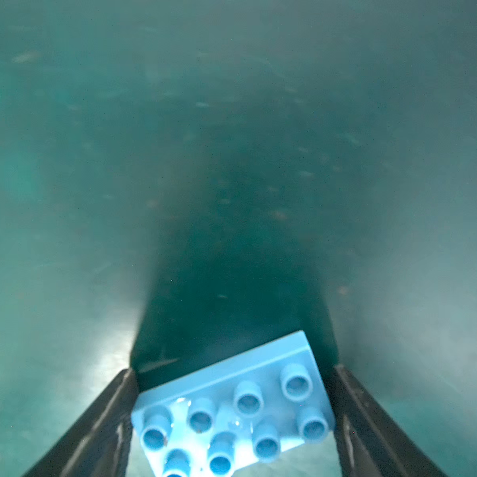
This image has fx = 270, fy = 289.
The side offset from the fingertips to the light blue brick near [236, 408] works out to 0.3cm right.
